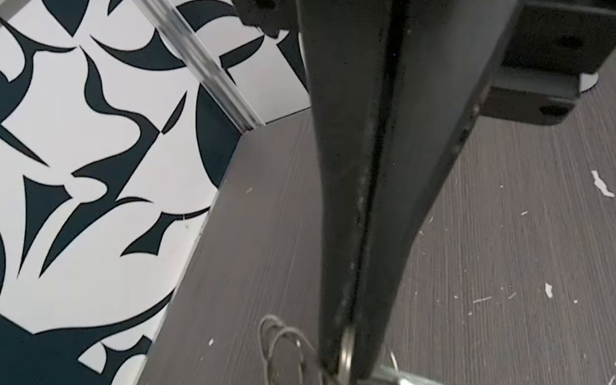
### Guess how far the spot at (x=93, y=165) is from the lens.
About 69.0 centimetres

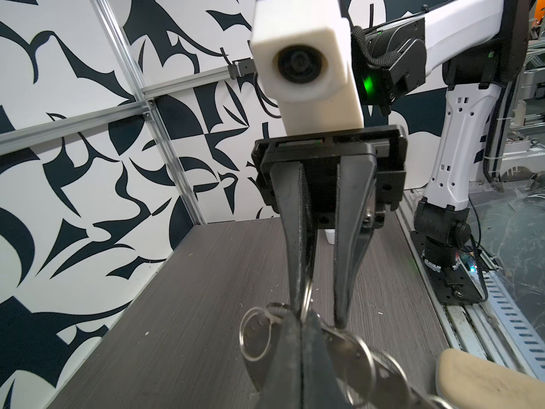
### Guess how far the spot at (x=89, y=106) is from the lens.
About 63.0 centimetres

